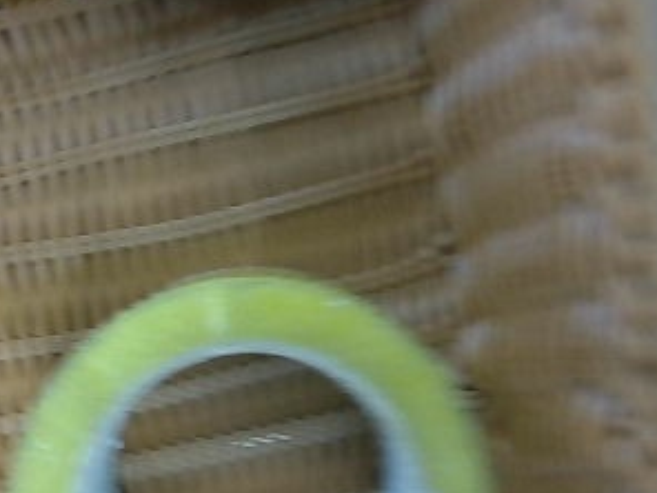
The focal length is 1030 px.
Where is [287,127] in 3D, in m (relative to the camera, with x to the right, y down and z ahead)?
(-0.012, -0.035, 0.305)

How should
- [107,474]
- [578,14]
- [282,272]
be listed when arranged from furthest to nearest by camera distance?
[282,272] → [107,474] → [578,14]

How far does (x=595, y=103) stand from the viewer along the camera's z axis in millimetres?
249

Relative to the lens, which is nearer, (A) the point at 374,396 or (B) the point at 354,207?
(A) the point at 374,396

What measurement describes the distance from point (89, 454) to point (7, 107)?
0.106m

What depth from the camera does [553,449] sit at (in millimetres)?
282

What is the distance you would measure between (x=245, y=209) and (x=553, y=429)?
0.349 feet

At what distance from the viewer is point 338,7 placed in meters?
0.307

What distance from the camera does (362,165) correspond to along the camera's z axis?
1.009 feet

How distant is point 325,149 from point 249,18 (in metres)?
0.045

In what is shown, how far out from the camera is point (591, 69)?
0.249m

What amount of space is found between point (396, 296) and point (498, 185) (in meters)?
0.047

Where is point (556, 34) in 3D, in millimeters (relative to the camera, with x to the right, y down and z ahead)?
(55, -52, 257)

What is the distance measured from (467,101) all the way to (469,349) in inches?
2.91

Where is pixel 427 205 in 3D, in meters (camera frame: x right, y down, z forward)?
(0.029, -0.012, 0.311)

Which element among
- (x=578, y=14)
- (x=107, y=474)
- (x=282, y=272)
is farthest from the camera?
(x=282, y=272)

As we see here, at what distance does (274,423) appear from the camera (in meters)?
0.311

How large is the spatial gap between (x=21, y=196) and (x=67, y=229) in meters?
0.017

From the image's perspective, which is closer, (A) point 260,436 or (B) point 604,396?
(B) point 604,396

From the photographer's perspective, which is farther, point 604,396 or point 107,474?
point 107,474

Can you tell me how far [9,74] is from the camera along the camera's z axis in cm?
29.5

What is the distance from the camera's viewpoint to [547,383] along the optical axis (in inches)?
11.07

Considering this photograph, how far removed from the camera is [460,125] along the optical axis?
0.982 feet
